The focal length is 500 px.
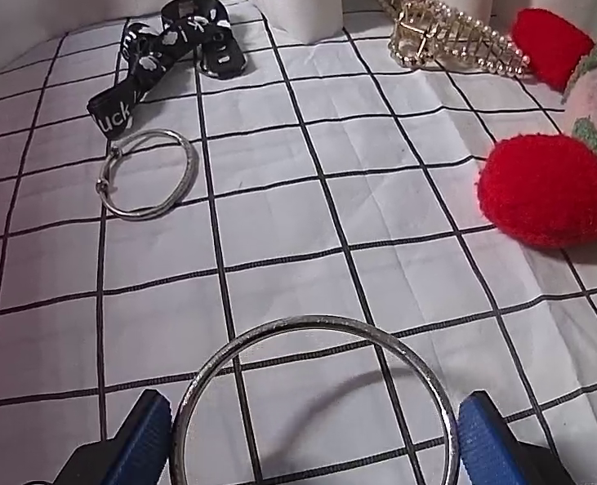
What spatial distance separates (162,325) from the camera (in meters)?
0.167

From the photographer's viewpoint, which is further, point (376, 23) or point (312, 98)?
point (376, 23)

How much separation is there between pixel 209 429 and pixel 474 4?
0.287 m

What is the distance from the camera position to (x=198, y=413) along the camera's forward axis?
147 millimetres

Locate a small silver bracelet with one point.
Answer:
(149, 175)

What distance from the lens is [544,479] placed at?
75 millimetres

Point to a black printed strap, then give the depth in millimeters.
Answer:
(167, 48), 254 millimeters

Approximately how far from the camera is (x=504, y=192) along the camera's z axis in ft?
0.568

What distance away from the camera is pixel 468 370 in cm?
15.7

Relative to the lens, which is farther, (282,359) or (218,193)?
(218,193)

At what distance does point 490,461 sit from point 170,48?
249 mm

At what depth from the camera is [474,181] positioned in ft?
0.696

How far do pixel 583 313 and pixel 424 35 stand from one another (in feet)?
0.582

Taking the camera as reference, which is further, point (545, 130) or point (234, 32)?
point (234, 32)

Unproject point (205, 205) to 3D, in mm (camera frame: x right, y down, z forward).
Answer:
(-38, -15, 202)

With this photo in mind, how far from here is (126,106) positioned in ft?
0.740

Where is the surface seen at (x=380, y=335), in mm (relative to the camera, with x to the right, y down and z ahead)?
(25, 28, 149)

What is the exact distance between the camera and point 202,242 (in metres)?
0.189

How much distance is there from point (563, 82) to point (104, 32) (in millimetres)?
296

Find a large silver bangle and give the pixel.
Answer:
(316,323)
